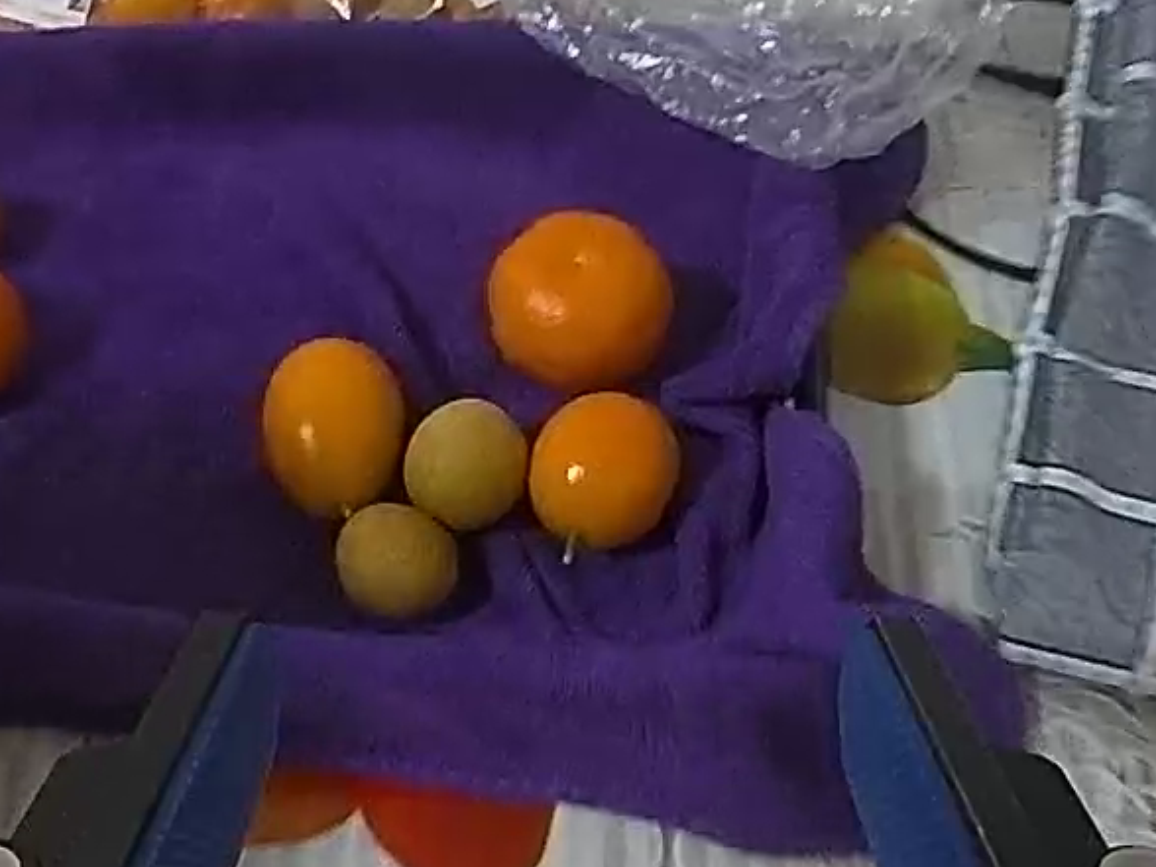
Quick one: in the image, is the purple towel at (213,193) right of the yellowish fruit at (462,461) or left of it? left
Along the camera's depth axis, is the tan round fruit at (398,567) closer or farther than the purple towel at (213,193)? closer
In the wrist camera image, does the purple towel at (213,193) need to be moved right or left to be at the tan round fruit at (398,567)? right
Does the yellowish fruit at (462,461) have a width smaller than 5 centimeters? (Y/N) Y
Picture-wise, is the purple towel at (213,193) up or down from the yellowish fruit at (462,461)? up
